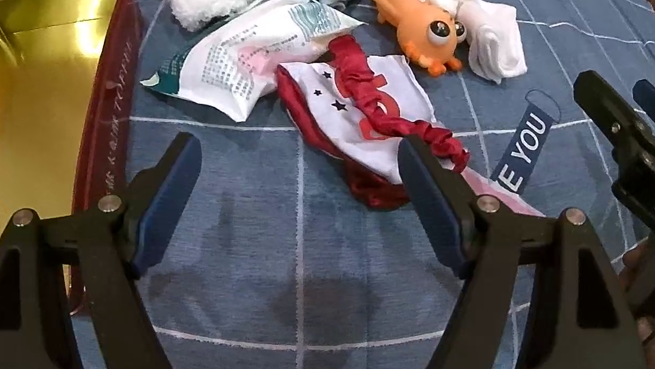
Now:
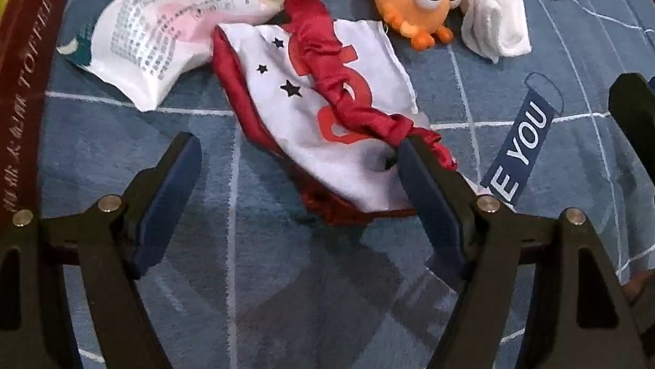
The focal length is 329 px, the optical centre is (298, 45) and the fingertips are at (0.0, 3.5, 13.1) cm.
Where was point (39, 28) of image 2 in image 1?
[125, 64]
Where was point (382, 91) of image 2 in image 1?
[407, 107]
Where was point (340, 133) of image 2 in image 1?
[376, 137]
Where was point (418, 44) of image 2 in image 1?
[433, 72]
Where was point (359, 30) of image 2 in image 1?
[387, 63]
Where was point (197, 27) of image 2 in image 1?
[266, 64]
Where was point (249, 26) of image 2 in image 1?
[304, 64]
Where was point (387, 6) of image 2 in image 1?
[408, 43]
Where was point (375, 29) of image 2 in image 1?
[399, 61]
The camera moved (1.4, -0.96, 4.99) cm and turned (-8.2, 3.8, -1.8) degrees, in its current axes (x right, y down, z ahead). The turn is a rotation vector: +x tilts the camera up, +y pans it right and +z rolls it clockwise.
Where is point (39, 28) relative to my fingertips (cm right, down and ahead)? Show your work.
Match in image 1: (125, 64)
Lens distortion: too large to triangulate
Depth ≈ 13.8 cm
Right of the camera ≈ -14.0 cm
Down from the camera ≈ -1.0 cm
From the fingertips = (right, down, depth) - fingertips = (-14.0, -1.0, 13.8) - (0.0, 3.5, 13.1) = (-14.0, -4.5, 0.7) cm
Between the fingers? no
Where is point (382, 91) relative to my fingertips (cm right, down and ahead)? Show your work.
Match in image 1: (407, 107)
Lens distortion: too large to triangulate
Depth ≈ 13.8 cm
Right of the camera = (x - centre x) × depth / focal length = (382 - 298) × 13.8 / 329 = 3.5 cm
Down from the camera = (y - centre y) × depth / focal length = (91 - 45) × 13.8 / 329 = 1.9 cm
From the fingertips = (right, down, depth) - fingertips = (3.5, 1.9, 13.8) - (0.0, 3.5, 13.1) = (3.5, -1.6, 0.7) cm
Between the fingers? maybe
